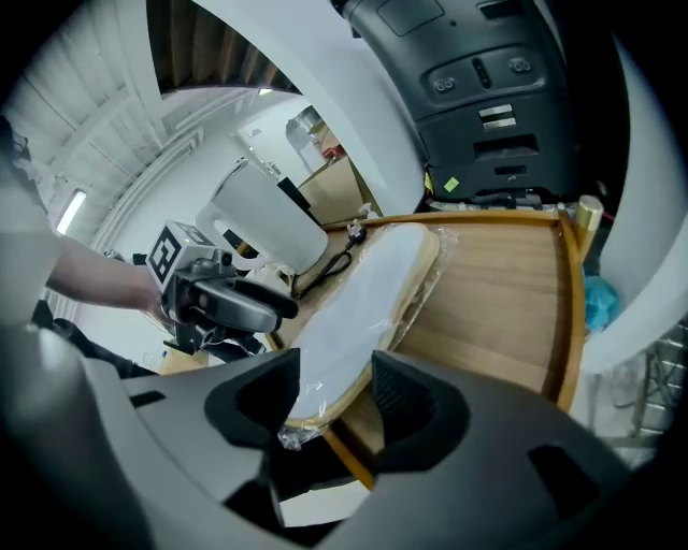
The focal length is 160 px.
Operator: Judging from the image, how far is the spot at pixel <231, 174> from the slippers at <360, 313> (mm)? Answer in JSON.
Robot: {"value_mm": 319}
Operator: How far is the slippers at <360, 313> from where the picture was taken (mm)? Answer in JSON.
Robot: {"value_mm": 161}
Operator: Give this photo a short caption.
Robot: Gripper view of a workspace with handheld tools
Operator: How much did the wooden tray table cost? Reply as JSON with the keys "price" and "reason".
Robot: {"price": null, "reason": "The photo doesn't show what it cost."}
Operator: depth of the spot at pixel <450, 161>
I need it in mm. Answer in JSON.
Robot: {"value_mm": 431}
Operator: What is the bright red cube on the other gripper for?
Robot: The cube on the other gripper is white with black marker patterns, not red, and the photo alone doesn't say what it's for.
